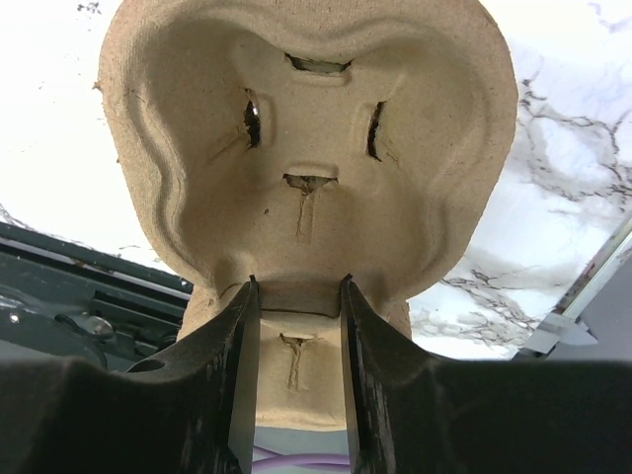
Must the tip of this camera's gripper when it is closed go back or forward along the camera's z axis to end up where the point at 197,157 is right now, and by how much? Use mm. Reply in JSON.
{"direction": "back", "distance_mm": 27}

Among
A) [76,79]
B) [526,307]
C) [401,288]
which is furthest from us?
[526,307]

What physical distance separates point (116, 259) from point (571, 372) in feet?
1.101

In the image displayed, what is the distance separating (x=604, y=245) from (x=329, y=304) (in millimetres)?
194

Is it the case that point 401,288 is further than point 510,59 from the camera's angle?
Yes

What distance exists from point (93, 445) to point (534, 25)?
0.742 feet

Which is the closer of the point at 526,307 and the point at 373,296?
the point at 373,296

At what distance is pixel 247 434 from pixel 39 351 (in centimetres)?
39.5

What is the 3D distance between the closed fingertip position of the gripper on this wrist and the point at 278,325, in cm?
1.7

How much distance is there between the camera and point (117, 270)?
320 mm

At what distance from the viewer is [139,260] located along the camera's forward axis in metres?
0.307

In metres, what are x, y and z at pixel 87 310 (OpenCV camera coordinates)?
(-0.210, 0.065, 0.348)

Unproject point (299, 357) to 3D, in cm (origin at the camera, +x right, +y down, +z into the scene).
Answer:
(-0.8, 5.2, 17.0)

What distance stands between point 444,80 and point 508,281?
19.7cm

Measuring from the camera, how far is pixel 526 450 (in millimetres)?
29

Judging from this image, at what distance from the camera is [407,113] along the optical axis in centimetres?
12.5

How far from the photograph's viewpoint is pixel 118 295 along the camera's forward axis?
332 mm

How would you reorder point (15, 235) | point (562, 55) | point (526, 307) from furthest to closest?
1. point (15, 235)
2. point (526, 307)
3. point (562, 55)

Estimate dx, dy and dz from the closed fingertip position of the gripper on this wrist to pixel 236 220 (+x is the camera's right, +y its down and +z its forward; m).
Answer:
(-0.026, -0.027, 0.002)

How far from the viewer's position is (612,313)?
27.8 cm

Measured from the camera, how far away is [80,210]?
0.291m

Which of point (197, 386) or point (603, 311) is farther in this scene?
point (603, 311)

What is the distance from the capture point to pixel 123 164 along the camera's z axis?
107mm

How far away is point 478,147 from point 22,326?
448 mm

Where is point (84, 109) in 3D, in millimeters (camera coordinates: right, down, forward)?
(-150, -83, 245)

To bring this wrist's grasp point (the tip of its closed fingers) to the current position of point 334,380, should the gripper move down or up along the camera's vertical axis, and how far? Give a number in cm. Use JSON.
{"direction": "down", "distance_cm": 4.2}

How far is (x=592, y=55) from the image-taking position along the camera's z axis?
0.184m
